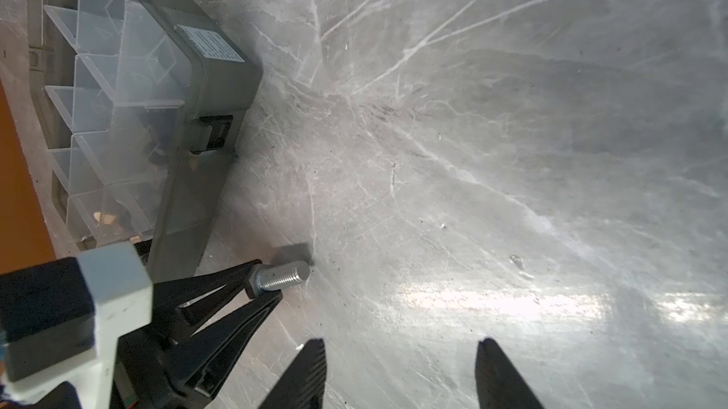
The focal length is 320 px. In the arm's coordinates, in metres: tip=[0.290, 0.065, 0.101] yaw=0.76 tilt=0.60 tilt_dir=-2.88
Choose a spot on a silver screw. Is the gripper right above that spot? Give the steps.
Silver screw: at (269, 277)
Where the gripper would land: (483, 245)
Error right in the image: about -0.152 m
Error up in the image: about -0.048 m
Image right, in the arm's axes = (cos(yaw), sin(yaw)) = (cos(0.76), sin(0.76)) = (0.725, 0.689)
Image up, in the arm's axes = (-sin(yaw), cos(yaw)) = (-0.689, 0.725)
Move = error right * image right + error up * image up = -0.152 * (0.725, 0.689) + (-0.048) * (-0.689, 0.725) = (-0.077, -0.140) m
Target = tip + move = (0.290, 0.065) + (-0.077, -0.140) = (0.213, -0.075) m
Length of the move = sqrt((-0.077)^2 + (-0.140)^2) = 0.160 m
Lined up (within 0.02 m)? 0.160 >= 0.02, so no
